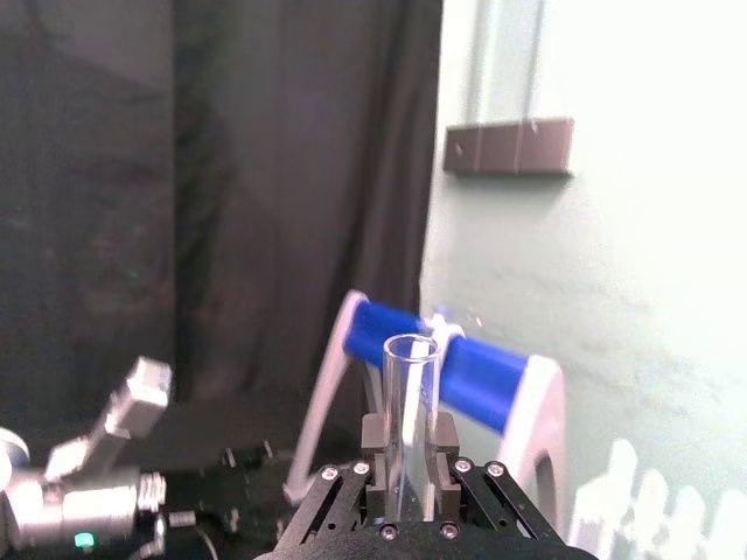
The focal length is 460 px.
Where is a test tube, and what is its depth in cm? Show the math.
Location: (409, 426)
Endpoints: (385, 428), (434, 428)
Apparent span = 434 - 385 = 49 px
Actual span ≈ 1.5 cm
Depth = focal length × actual span / apparent span = 460 × 1.5 / 49 = 14.1 cm
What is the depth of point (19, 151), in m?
0.61
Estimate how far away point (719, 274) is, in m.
0.62
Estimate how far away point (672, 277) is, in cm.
65.9
